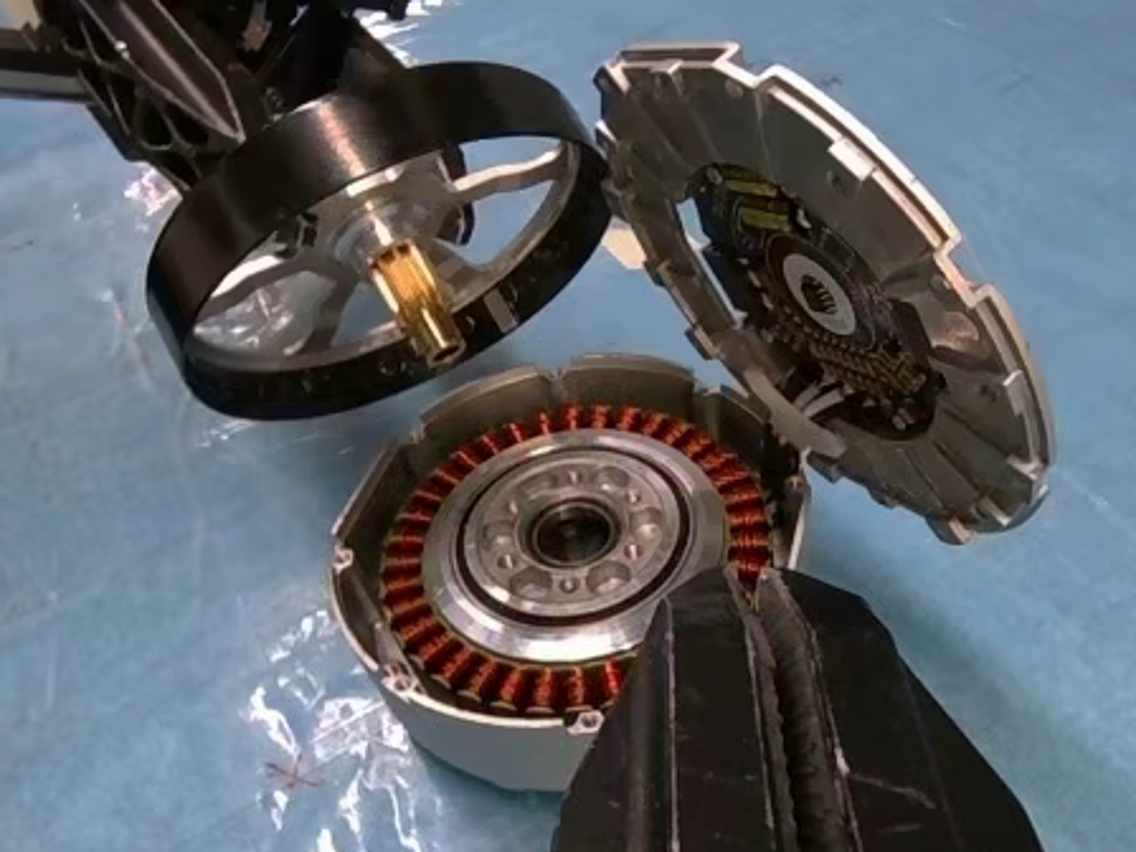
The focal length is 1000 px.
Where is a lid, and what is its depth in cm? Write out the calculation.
Location: (820, 282)
Edges: (613, 62), (1037, 501)
Apparent span = √((1037 - 613)² + (501 - 62)²) = 610 px
Real span ≈ 8.7 cm
Distance from the camera = focal length · real span / apparent span = 1000 · 8.7 / 610 = 14.3 cm
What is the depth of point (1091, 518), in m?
0.22
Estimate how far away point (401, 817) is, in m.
0.19
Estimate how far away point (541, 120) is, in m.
0.17
